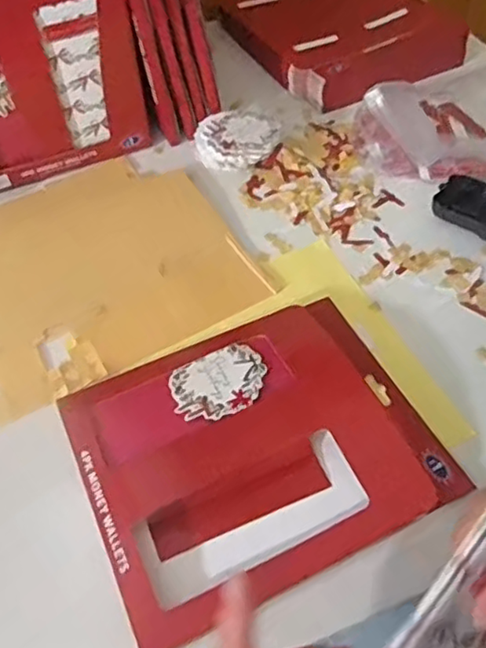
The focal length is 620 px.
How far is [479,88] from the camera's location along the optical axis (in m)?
0.630

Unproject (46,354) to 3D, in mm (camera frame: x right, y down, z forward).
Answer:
(-160, 25, 504)

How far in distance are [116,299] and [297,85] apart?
1.133 ft

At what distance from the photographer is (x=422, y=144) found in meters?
0.575

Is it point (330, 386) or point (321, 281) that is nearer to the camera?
point (330, 386)

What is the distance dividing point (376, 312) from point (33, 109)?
0.370 metres

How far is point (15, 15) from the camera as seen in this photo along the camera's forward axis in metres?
0.520

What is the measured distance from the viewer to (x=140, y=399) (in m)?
0.458

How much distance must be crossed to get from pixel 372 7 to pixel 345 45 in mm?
91

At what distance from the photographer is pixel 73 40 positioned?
554 mm

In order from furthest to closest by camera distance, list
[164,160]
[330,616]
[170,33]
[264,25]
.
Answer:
[264,25], [164,160], [170,33], [330,616]

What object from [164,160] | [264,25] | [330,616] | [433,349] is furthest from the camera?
[264,25]

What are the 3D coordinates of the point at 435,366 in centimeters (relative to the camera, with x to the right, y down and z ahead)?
(15.1, 3.3, 48.7)

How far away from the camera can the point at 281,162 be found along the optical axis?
25.19 inches

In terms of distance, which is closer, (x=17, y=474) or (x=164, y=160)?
(x=17, y=474)

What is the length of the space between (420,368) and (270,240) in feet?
0.601

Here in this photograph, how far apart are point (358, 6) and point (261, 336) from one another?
0.498 metres

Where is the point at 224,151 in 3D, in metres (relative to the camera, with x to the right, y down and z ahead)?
(-0.018, -0.168, 0.604)

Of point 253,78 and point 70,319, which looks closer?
point 70,319

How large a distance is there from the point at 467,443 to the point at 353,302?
5.89 inches

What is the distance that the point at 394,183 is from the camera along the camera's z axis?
0.608 m

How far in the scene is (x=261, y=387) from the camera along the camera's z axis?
0.450 meters

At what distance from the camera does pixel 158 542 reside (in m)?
0.403
